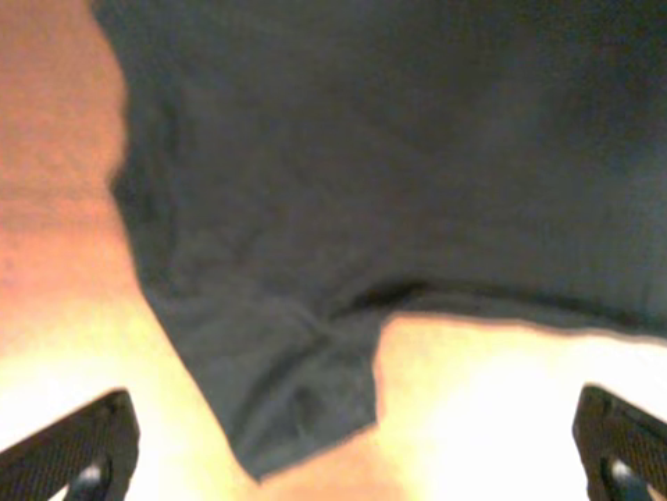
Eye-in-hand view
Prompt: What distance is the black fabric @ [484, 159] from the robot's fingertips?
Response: about 31.6cm

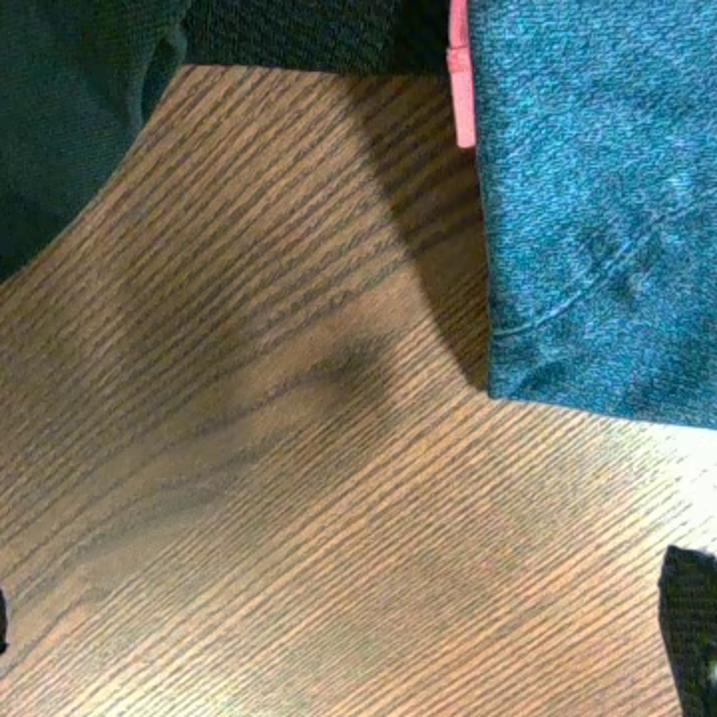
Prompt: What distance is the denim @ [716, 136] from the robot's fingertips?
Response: about 10.9cm

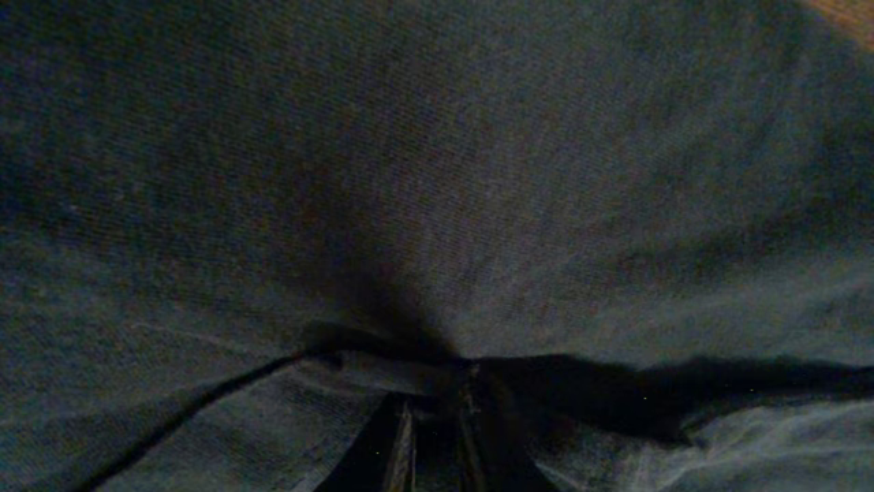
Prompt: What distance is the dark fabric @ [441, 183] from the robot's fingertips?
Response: about 4.8cm

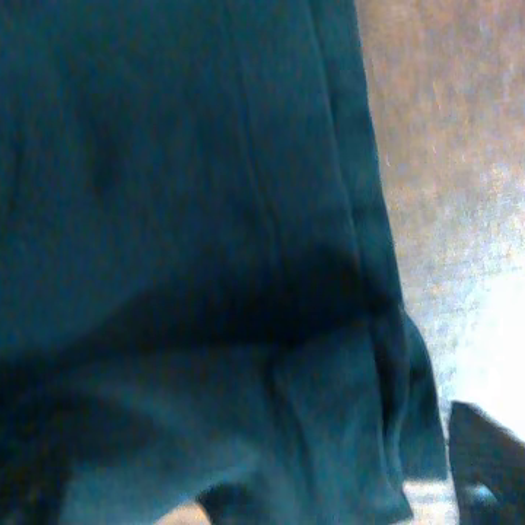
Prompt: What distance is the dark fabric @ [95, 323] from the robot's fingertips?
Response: about 7.5cm

